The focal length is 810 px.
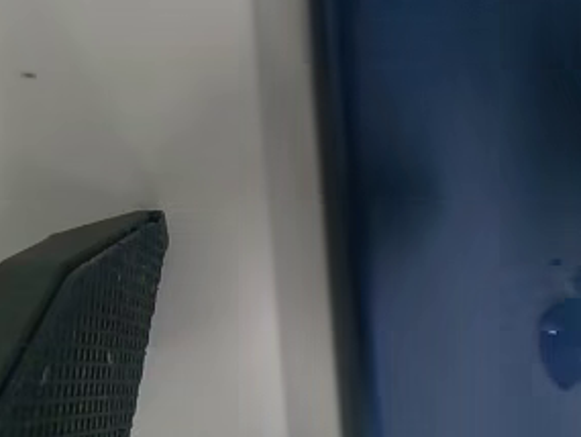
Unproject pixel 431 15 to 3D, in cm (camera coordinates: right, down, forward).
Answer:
(2.0, -2.9, 11.3)

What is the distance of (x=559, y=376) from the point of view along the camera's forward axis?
12.4 centimetres

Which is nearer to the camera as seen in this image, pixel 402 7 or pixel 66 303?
pixel 66 303

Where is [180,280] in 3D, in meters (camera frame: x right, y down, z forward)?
(-0.014, 0.008, 0.110)

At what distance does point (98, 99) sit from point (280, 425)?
0.170 feet

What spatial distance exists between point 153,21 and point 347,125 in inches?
1.15

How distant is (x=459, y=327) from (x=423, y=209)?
1.8 centimetres

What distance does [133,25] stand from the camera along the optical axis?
0.105m

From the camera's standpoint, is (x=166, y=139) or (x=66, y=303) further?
(x=166, y=139)

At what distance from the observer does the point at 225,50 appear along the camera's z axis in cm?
11.0

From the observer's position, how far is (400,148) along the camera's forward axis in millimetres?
112

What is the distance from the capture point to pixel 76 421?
7.6cm

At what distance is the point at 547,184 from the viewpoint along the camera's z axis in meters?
0.122

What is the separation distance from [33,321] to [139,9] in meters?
0.051

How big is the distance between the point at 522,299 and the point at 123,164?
0.062 meters

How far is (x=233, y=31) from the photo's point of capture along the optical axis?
0.110 metres

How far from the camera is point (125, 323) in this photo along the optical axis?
0.088 m

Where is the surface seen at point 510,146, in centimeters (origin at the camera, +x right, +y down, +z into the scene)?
(3.3, -1.1, 11.9)

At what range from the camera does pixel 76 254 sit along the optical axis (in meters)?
0.079

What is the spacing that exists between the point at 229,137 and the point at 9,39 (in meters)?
0.030
